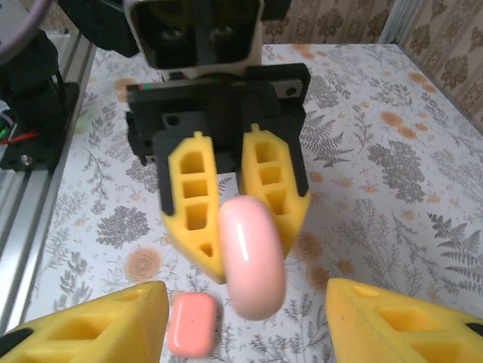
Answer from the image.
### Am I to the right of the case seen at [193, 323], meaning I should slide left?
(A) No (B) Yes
(B)

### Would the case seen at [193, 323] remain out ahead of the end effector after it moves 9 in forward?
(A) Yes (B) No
(B)

